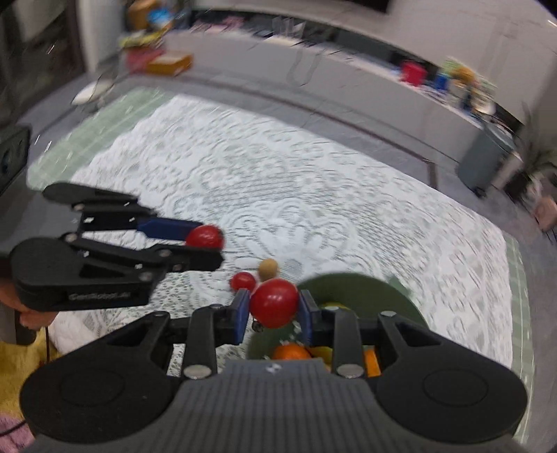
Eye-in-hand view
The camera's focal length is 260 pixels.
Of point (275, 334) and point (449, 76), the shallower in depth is point (275, 334).
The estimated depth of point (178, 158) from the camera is 44.5 cm.
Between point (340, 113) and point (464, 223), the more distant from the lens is point (340, 113).
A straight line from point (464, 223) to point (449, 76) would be 144.0 cm long.
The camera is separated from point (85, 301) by 10.0 cm.
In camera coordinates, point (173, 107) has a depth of 55.3 cm.
